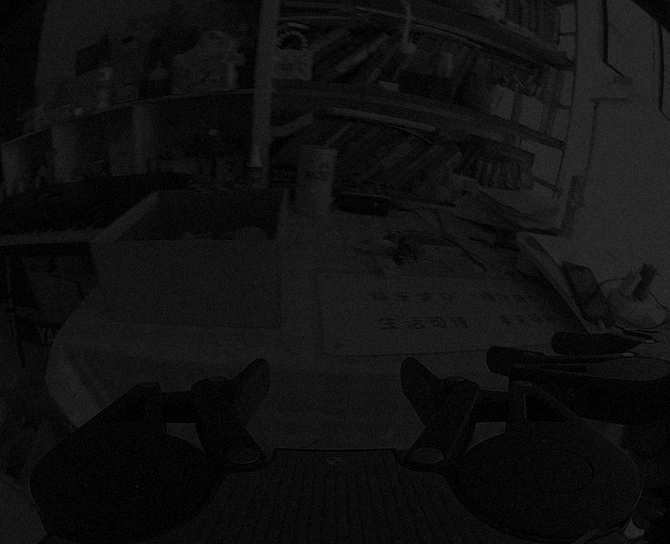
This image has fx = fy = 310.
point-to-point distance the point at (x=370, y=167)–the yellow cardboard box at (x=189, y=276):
68.2cm.
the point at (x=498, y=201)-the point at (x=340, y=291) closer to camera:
The point at (x=340, y=291).
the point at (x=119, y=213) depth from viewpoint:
61.4cm.
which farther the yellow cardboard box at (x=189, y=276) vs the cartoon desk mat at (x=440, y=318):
The cartoon desk mat.
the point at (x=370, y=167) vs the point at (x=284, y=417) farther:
The point at (x=370, y=167).
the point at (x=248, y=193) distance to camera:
47.8cm.
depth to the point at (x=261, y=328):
37.1cm.
